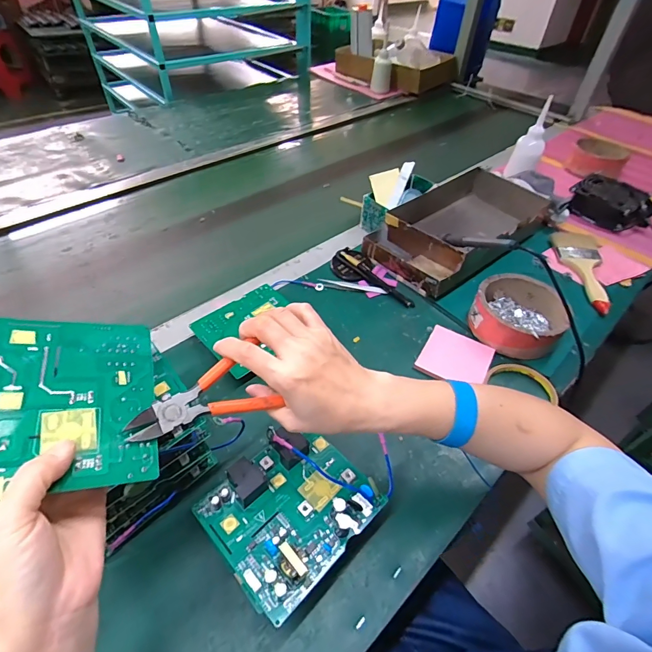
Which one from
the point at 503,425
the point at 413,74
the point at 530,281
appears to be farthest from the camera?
the point at 413,74

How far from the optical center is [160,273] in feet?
2.013

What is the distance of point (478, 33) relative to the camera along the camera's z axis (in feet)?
3.992

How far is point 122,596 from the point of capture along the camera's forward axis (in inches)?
12.51

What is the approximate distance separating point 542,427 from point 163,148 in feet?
3.222

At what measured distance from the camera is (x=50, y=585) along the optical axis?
18.9cm

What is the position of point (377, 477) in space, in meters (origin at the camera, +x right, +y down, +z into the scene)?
(0.055, 0.162, 0.405)

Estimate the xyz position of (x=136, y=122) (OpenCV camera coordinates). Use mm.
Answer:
(-511, -549, 1024)

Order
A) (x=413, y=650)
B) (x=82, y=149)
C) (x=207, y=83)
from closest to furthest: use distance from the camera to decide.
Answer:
(x=413, y=650) < (x=82, y=149) < (x=207, y=83)

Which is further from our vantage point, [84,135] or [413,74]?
[413,74]

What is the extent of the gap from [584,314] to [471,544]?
2.418 feet

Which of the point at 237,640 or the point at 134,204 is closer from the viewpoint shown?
the point at 237,640

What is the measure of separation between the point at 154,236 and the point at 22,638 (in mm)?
626

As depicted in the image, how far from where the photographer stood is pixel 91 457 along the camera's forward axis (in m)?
0.227

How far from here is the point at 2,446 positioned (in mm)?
213

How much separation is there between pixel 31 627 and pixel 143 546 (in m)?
0.180

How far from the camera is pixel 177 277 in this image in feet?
1.988

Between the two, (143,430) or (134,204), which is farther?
(134,204)

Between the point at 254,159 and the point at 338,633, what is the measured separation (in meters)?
0.896

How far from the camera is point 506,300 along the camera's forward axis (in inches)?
22.44

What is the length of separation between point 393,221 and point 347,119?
0.783 metres

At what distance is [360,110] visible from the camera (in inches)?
46.96

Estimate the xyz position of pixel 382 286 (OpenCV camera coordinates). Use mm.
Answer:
(90, -63, 603)
